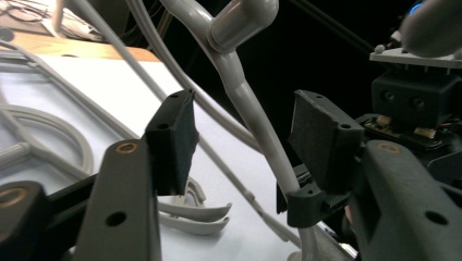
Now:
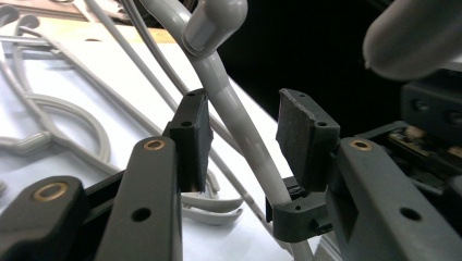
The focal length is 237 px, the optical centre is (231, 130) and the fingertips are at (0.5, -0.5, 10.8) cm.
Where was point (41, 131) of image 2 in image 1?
[19, 142]
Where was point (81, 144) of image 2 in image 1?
[61, 155]
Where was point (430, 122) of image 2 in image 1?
[397, 109]
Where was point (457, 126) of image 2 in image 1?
[419, 110]
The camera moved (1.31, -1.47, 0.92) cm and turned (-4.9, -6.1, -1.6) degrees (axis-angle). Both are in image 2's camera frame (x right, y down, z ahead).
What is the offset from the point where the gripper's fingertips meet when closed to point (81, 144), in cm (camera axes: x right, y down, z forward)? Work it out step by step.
Same point in image 1: (61, 155)
Lens distortion: small
Without the rotation = (61, 155) rotated by (4.9, 6.1, 1.6) degrees = (97, 130)
Shift in x = 97 − 81 = 16 px
Pixels from centre = 97 − 231 = -134 px
Depth = (focal length × move right − pixels from centre × move ahead) / shift = (237 × 1.31 − (-134) × 0.92) / 16 = (310.47 − (-123.28)) / 16 = 433.75 / 16 = 27.1 cm
Right of the camera = (x − centre x) × depth / focal length = (81 − 231) × 27.1 / 237 = -17.2 cm
Down from the camera = (y − centre y) × depth / focal length = (144 − 130) × 27.1 / 237 = 1.6 cm
From the fingertips = (right, down, depth) − fingertips = (-17.2, 1.6, 27.1) − (0.5, -0.5, 10.8) = (-17.7, 2.1, 16.3) cm
Between the fingers? no
